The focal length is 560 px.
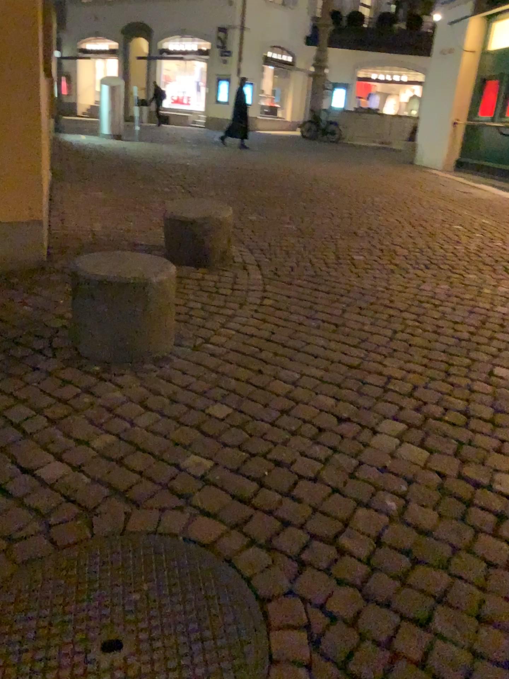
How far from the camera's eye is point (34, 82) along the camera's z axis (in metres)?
3.25

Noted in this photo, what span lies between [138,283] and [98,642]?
1.60 meters

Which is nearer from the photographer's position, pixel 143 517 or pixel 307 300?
pixel 143 517

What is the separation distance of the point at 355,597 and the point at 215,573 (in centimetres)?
38

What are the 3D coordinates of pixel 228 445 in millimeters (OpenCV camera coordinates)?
(-96, 426, 2109)

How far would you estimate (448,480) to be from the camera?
195cm

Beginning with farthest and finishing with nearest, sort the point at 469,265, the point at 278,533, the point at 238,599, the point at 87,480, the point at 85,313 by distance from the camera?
the point at 469,265
the point at 85,313
the point at 87,480
the point at 278,533
the point at 238,599

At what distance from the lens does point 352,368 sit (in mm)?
2730

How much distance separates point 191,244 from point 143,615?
9.16 feet

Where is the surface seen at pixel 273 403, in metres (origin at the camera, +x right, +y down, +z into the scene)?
(0.08, 0.30, 2.41)

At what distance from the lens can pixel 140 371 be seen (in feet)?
8.65

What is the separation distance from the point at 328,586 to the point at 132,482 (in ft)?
2.43

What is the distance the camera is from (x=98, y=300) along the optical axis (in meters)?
2.57

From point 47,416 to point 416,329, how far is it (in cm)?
204

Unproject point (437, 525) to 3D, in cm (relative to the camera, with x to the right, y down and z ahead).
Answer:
(57, 60, 174)

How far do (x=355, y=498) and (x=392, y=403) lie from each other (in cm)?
69

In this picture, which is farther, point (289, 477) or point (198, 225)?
point (198, 225)

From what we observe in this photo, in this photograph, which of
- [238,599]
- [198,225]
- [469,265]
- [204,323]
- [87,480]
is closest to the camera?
[238,599]

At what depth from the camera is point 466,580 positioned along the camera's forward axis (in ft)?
5.05

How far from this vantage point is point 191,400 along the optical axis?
94.8 inches

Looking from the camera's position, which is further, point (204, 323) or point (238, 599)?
point (204, 323)

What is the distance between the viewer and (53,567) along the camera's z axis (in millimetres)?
1547

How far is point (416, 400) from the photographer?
96.7 inches
